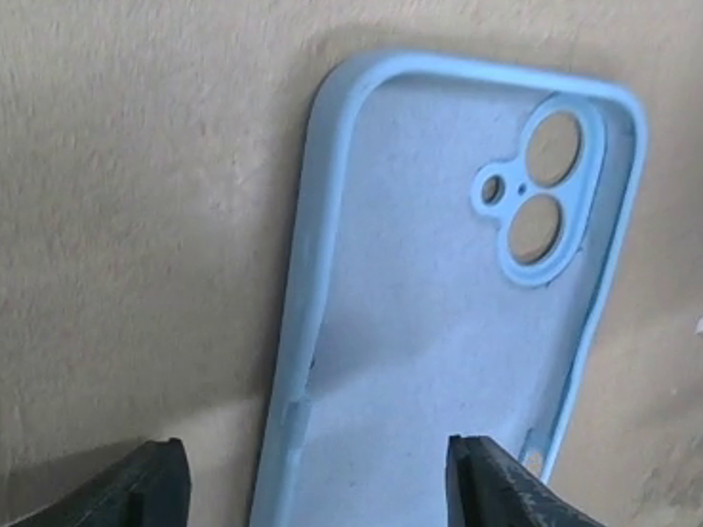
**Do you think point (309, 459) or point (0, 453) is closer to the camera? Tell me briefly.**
It's point (0, 453).

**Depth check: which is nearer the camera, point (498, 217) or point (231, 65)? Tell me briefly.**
Closer: point (231, 65)

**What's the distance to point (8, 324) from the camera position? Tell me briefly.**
12.9 centimeters, roughly.

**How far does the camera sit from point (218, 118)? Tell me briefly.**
Looks like 13.5 centimeters.

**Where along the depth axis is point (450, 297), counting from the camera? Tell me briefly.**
17.3 centimeters or so.

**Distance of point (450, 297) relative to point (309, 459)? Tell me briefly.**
roughly 4.5 centimeters

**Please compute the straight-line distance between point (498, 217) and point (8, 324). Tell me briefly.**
roughly 9.7 centimeters

